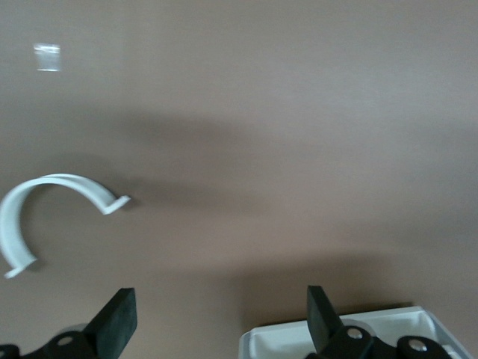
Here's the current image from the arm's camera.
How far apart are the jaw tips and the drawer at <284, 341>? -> 32.4cm
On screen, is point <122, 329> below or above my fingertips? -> below
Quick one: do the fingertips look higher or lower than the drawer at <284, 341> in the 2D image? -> higher
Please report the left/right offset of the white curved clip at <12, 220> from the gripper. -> 30.1cm left
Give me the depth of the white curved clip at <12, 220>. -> 38.9cm
